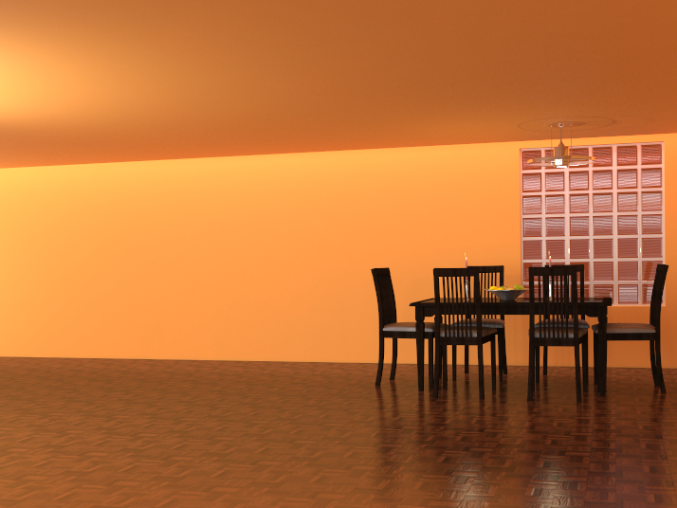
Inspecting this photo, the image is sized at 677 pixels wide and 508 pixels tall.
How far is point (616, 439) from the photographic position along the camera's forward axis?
151 inches

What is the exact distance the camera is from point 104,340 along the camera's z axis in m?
7.76

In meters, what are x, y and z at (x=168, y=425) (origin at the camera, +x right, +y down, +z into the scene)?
(-0.90, 0.91, 4.48)

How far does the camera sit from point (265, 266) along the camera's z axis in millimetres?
7262

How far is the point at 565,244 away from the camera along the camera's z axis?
6473 millimetres

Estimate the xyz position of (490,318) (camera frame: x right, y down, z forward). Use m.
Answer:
(1.10, 0.47, 5.99)

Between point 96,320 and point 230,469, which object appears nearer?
point 230,469

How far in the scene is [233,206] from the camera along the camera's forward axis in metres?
7.36

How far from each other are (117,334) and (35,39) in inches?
188

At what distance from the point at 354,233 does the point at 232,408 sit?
8.08 feet

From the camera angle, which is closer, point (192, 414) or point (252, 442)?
point (252, 442)

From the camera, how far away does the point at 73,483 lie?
3.32 metres

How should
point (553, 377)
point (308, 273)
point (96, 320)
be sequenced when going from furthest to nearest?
point (96, 320), point (308, 273), point (553, 377)

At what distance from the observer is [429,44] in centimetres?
337

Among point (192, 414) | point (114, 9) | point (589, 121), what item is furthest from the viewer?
point (589, 121)

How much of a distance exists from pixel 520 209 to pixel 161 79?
11.3 ft

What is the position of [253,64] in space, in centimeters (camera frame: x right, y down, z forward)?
(-37, -82, 372)

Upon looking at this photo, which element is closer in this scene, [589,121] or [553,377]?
[589,121]

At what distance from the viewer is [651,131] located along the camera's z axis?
18.8 ft

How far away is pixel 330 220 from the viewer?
708 centimetres

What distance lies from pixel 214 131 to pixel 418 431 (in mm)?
2526

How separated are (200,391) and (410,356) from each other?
6.39 ft

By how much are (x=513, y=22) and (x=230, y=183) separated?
4587 mm
